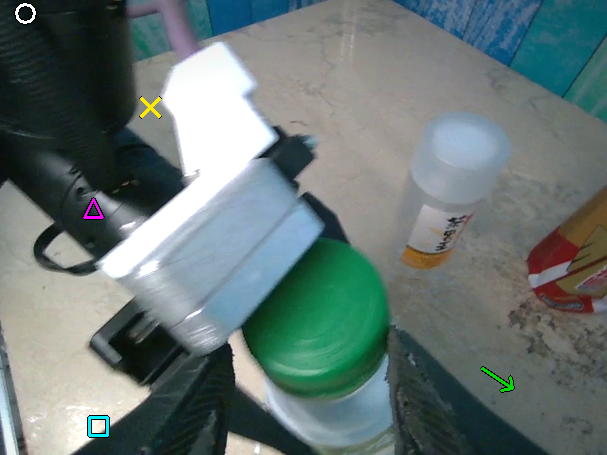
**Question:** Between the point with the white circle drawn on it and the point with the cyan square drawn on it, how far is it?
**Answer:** 29.0 centimetres.

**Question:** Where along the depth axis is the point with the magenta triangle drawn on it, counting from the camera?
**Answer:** 14.9 centimetres.

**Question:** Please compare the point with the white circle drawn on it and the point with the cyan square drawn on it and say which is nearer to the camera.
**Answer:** The point with the white circle drawn on it.

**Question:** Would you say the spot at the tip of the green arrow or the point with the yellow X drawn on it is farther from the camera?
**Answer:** The point with the yellow X drawn on it.

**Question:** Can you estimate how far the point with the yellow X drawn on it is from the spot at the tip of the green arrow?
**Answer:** 51.6 centimetres.

